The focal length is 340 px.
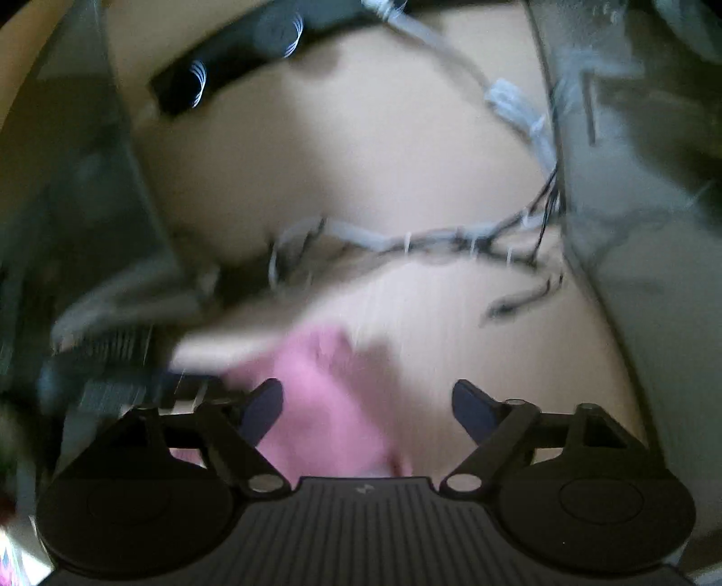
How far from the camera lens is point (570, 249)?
0.307m

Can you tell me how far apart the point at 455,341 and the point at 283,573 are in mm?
244

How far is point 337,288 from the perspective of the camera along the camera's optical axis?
354 millimetres

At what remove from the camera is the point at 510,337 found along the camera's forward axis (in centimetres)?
25.0

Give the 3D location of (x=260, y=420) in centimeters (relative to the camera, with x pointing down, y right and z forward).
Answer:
(4.0, -3.8, 11.3)

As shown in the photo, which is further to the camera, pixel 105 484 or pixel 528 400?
pixel 528 400

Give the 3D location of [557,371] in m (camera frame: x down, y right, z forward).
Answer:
(0.045, 0.141, 0.214)

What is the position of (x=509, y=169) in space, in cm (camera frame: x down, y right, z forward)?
(-16.8, 17.5, 35.3)

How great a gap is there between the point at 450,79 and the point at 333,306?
0.288 meters

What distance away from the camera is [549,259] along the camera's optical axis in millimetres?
306

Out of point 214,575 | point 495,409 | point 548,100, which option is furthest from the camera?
point 548,100

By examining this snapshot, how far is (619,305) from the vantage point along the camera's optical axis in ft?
0.780

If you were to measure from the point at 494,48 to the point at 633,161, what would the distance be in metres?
0.195

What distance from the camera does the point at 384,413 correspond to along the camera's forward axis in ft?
0.749

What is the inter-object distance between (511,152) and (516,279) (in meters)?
0.164

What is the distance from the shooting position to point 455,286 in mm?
313

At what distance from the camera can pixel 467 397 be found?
0.119 meters

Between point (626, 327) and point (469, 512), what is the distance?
0.870 ft

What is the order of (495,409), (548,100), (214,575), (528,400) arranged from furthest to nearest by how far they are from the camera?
(548,100), (528,400), (495,409), (214,575)

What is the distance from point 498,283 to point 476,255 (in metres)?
0.053

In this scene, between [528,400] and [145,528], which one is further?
[528,400]

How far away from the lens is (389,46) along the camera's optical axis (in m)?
0.295

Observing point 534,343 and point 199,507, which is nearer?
point 199,507
